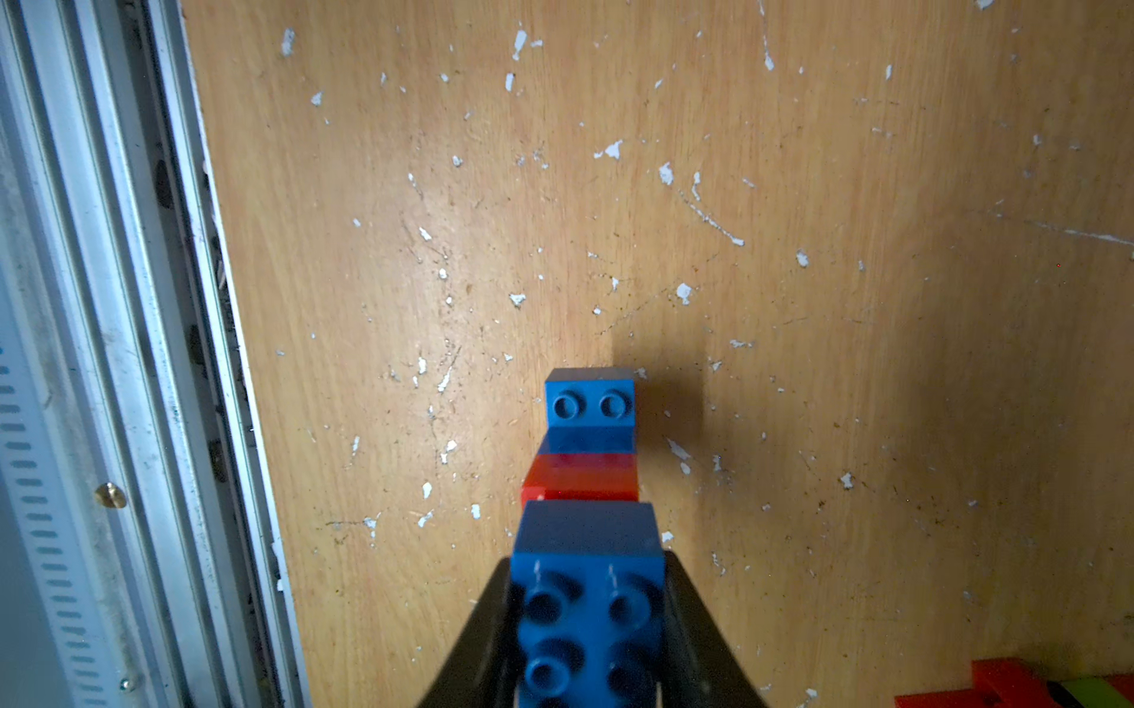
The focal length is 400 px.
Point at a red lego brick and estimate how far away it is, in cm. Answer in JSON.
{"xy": [600, 478], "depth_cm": 10.7}
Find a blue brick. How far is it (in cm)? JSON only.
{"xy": [588, 559], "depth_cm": 7.7}
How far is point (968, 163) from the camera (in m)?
0.160
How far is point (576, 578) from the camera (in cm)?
7.7
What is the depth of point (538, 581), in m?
0.076
